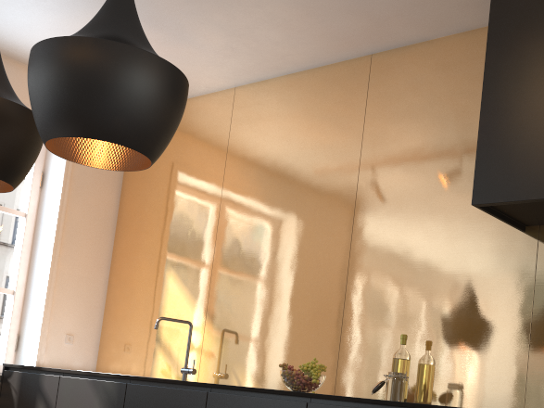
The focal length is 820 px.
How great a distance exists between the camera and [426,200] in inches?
163

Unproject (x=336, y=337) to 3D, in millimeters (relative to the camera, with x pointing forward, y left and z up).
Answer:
(4292, -344, -707)

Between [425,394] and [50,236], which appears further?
[50,236]

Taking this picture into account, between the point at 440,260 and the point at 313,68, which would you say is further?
the point at 313,68

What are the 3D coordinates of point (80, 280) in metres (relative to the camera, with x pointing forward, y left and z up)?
(5.64, 1.31, -0.52)

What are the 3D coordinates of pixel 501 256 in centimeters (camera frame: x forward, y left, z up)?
(376, -107, -24)

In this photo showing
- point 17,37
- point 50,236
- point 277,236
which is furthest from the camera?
point 50,236

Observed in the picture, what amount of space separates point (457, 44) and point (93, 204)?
2.77 metres

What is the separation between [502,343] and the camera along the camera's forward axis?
363 cm

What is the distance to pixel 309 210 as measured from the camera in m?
4.67

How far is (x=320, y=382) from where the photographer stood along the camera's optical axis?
3.72m

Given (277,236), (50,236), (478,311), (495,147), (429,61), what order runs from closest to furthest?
(495,147)
(478,311)
(429,61)
(277,236)
(50,236)

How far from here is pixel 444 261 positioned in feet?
13.0

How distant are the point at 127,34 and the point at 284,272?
2659mm

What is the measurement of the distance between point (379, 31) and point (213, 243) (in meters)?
1.64

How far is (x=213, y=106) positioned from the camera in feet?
18.0

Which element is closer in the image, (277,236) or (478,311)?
(478,311)

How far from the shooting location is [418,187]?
419cm

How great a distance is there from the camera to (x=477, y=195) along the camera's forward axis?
3.39 m

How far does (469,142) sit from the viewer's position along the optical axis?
406 cm

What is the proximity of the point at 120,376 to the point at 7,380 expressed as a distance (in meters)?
1.14

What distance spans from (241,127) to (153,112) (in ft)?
10.3

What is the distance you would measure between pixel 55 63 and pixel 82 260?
3.76m
